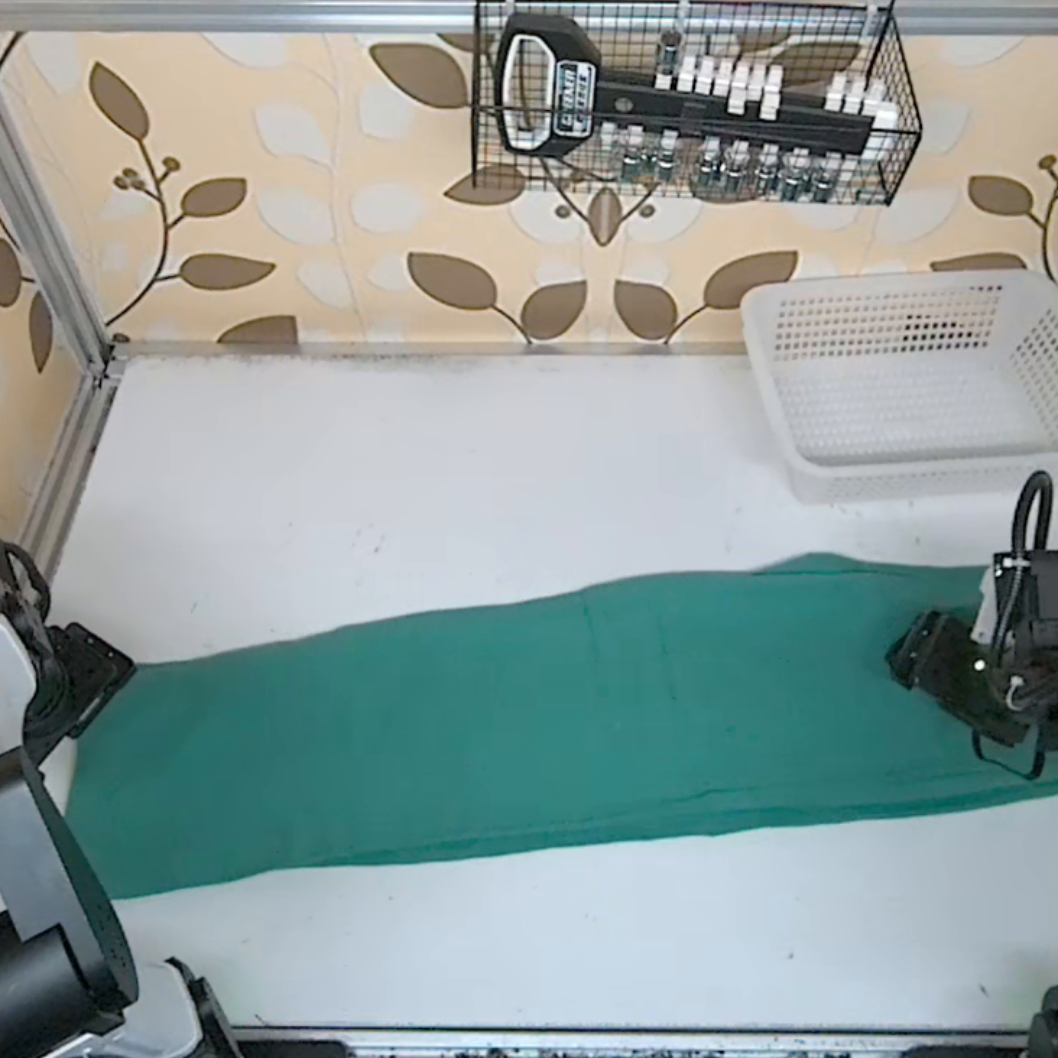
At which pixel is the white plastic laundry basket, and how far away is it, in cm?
(873, 385), 119.5 cm
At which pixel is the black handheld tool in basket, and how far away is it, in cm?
(554, 88), 86.0 cm
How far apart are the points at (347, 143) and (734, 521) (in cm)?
54.3
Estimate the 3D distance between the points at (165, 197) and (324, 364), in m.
0.246
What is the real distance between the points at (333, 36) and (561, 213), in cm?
28.8
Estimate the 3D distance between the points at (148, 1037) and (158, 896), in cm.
29.9
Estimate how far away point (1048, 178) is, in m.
1.091
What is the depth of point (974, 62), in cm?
99.2
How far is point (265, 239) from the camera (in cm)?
114.1
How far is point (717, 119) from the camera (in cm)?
84.7
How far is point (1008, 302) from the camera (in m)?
1.169
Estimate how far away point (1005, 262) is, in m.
1.171
